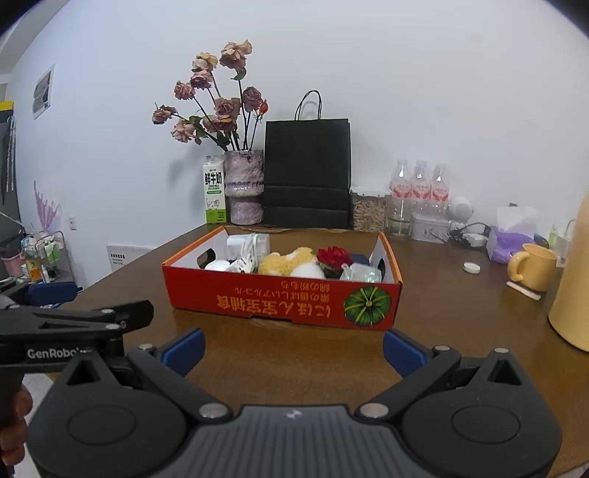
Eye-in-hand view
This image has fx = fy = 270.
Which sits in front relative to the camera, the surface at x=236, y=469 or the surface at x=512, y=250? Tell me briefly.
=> The surface at x=236, y=469, it seems.
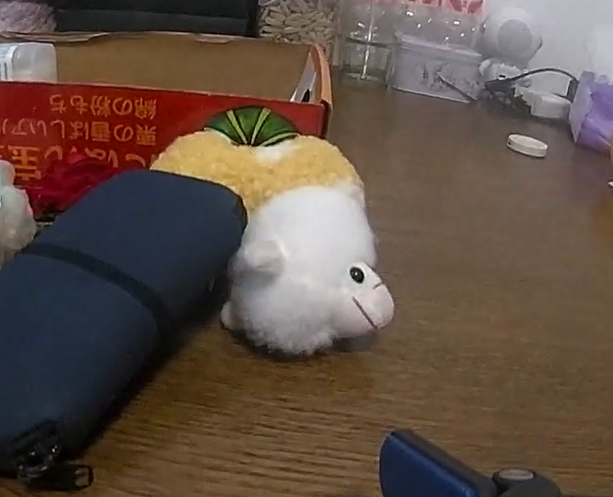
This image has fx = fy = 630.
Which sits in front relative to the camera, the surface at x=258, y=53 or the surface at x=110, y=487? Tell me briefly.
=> The surface at x=110, y=487, it seems.
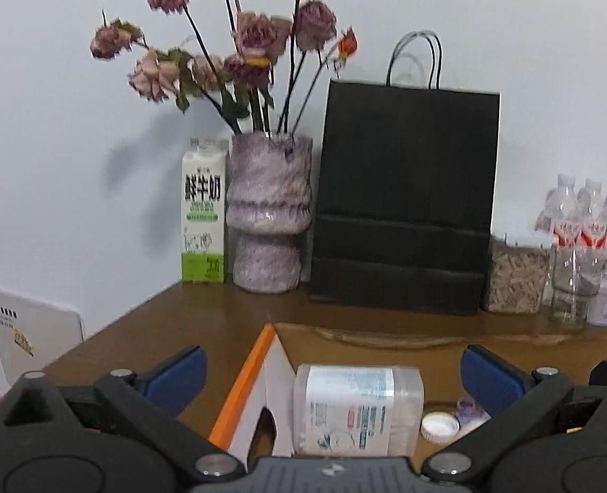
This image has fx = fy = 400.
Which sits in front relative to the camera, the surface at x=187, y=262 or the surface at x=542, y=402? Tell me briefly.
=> The surface at x=542, y=402, it seems.
